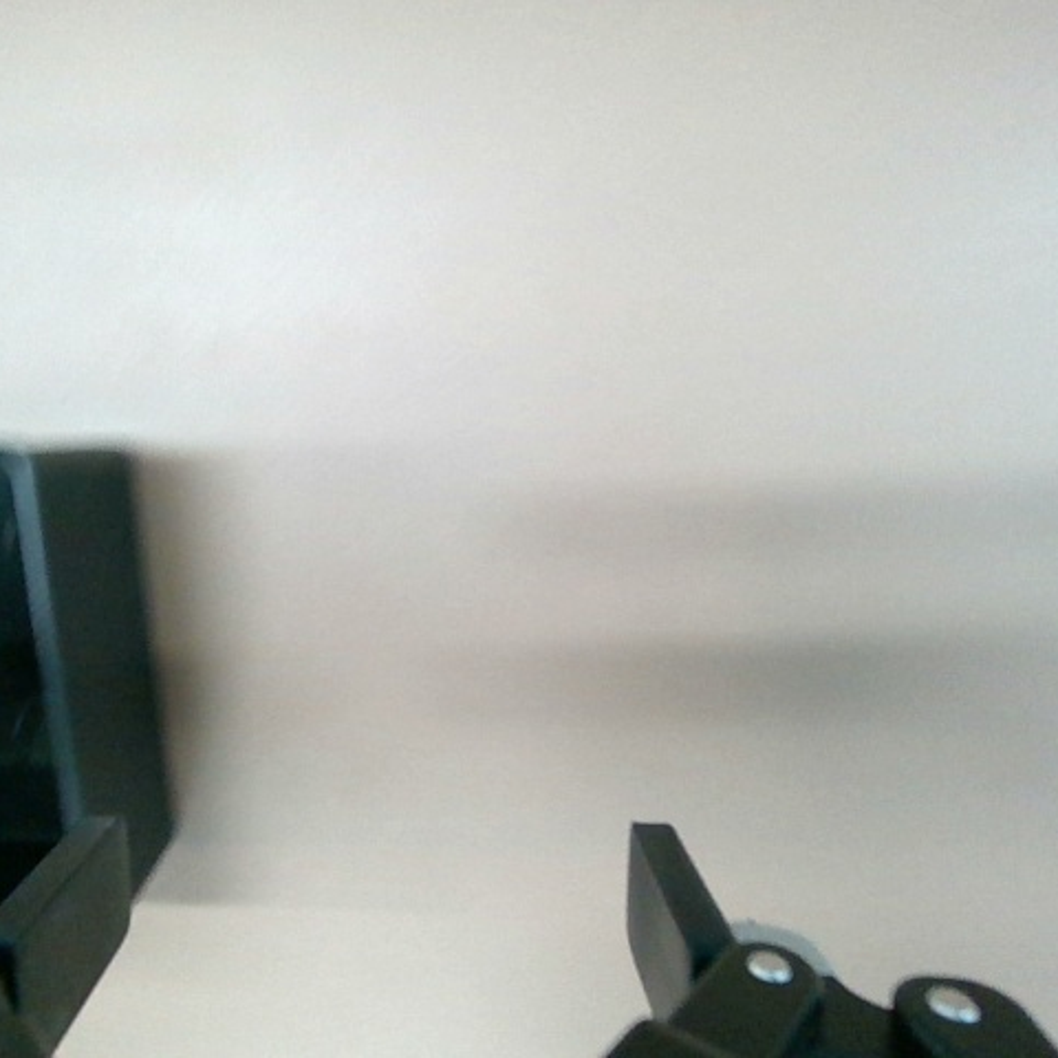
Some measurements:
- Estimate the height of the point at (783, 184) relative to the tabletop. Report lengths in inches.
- Its height is 0.0 in.
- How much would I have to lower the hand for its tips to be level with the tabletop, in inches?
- The drop is 10.1 in.
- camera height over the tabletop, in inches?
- The camera is at 15.9 in.
